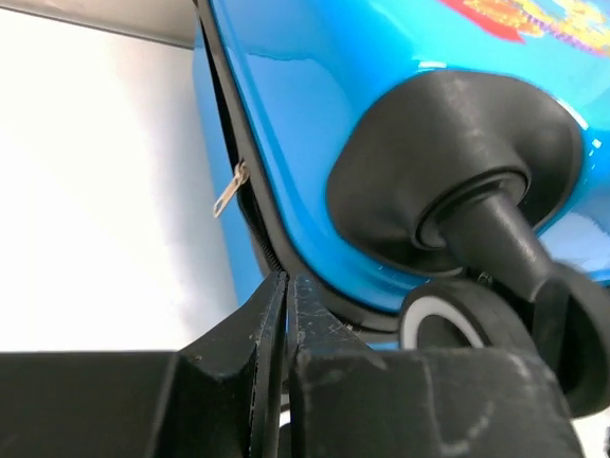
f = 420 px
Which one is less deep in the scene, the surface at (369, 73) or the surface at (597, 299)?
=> The surface at (597, 299).
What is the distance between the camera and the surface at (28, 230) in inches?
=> 11.9 in.
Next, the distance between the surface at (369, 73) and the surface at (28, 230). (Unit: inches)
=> 11.0 in.
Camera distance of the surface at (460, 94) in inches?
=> 5.5 in.
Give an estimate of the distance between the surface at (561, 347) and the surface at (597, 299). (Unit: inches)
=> 0.7 in.
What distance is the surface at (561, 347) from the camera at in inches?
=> 4.9 in.
